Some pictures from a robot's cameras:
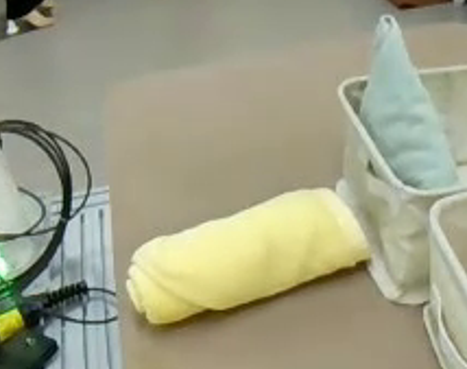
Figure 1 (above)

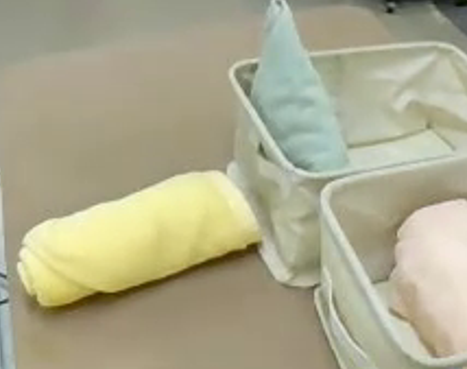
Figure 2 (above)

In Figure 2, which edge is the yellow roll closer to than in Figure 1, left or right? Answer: Left
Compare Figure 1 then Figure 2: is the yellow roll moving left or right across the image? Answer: Left
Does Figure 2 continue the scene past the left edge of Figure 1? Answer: No
